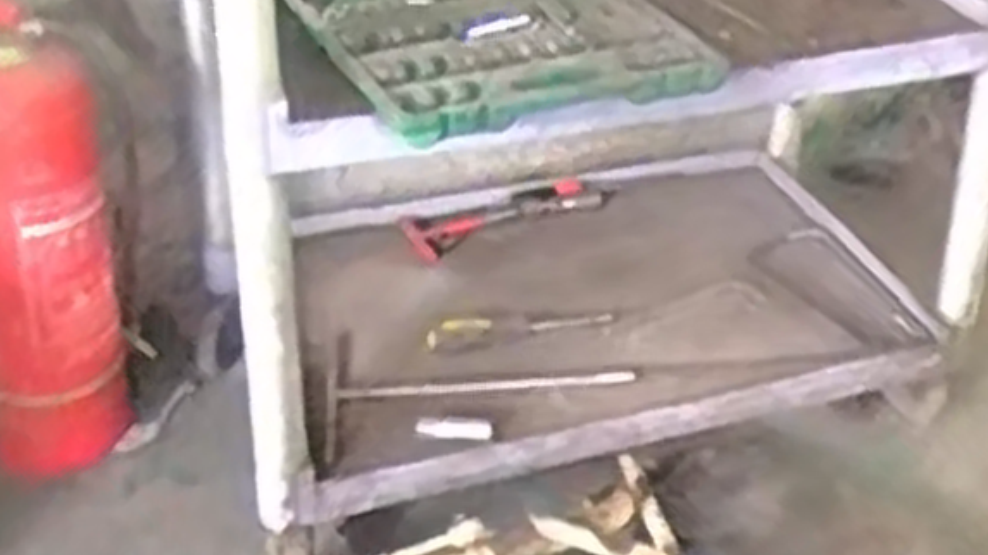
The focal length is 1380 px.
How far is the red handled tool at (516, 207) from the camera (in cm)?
154.6
